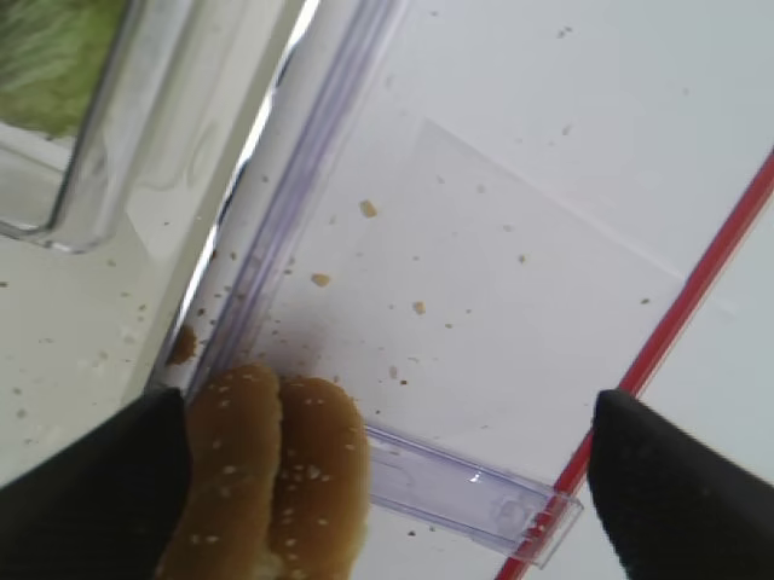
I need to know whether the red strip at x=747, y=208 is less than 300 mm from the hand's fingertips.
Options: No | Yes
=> Yes
